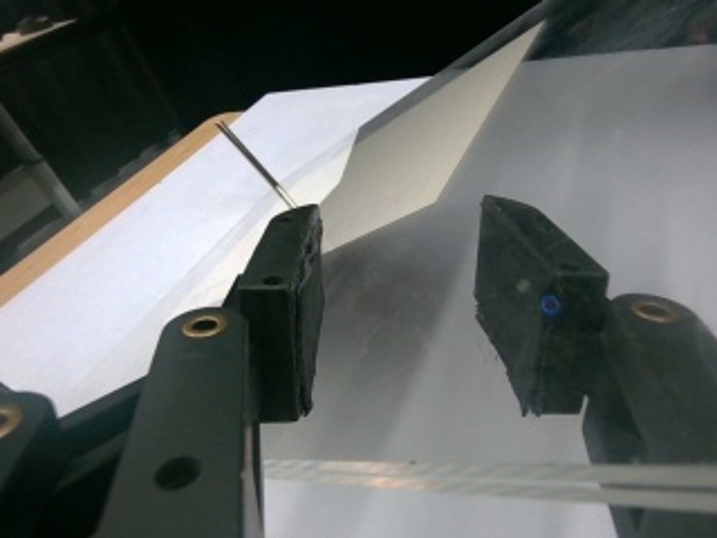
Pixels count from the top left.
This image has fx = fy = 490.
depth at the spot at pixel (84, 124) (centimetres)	208.1
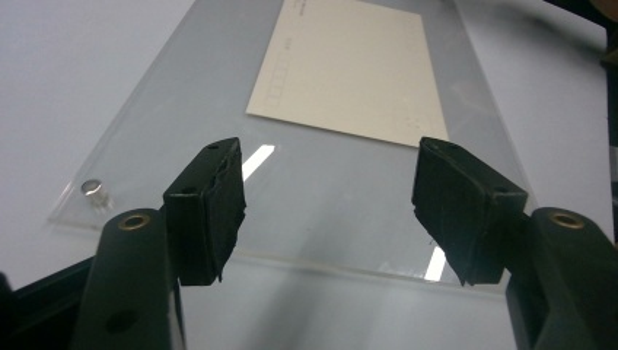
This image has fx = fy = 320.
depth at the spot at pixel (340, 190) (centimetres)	17.2
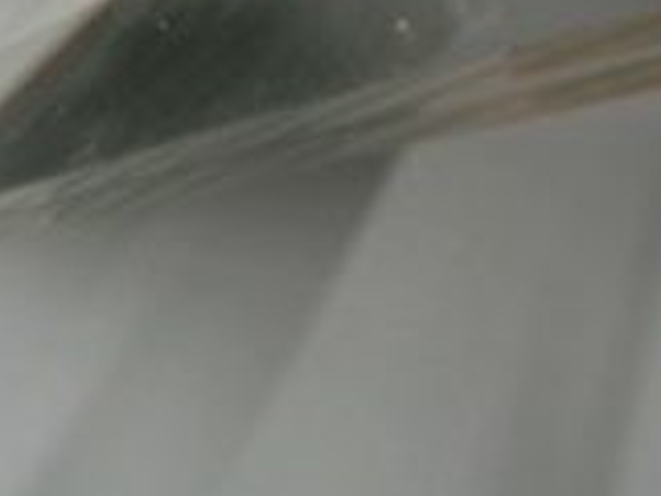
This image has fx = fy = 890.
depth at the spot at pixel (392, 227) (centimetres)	22.4
